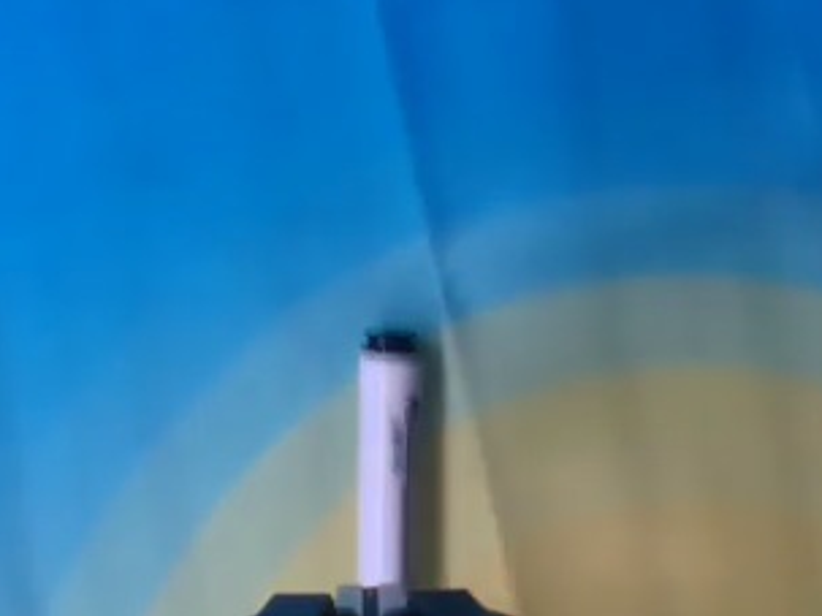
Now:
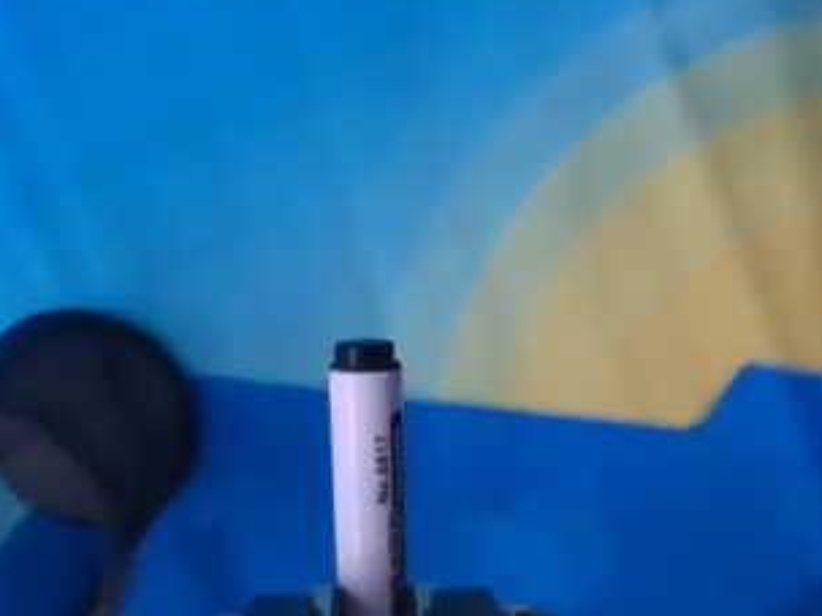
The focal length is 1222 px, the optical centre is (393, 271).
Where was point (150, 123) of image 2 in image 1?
out of view
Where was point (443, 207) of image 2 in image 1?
[140, 469]
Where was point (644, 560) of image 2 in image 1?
out of view
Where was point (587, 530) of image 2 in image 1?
out of view
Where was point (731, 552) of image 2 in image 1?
out of view
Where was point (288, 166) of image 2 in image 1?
out of view
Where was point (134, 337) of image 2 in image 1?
out of view
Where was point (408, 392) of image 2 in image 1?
out of view
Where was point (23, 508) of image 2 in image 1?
out of view
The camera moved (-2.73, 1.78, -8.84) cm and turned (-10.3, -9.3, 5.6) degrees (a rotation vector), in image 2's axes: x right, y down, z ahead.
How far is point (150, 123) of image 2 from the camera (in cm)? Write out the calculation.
Match in image 1: out of view, so can't triangulate
Estimated depth ≈ 41.4 cm
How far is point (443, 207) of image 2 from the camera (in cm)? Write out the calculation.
Match in image 1: (140, 469)
Lens distortion: small
With the camera's turn undone = (140, 469) rotated by (10.3, 9.3, -5.6) degrees = (353, 259)
Parallax in x = 353 - 443 = -90 px
Pixels from centre = 353 - 393 = -40 px
Depth = (focal length · move right - pixels from centre · move ahead) / parallax = (1222 · (-2.73) - (-40) · (-8.84)) / (-90) = (-3336.06 - 353.6) / (-90) = -3689.66 / (-90) = 41.0 cm
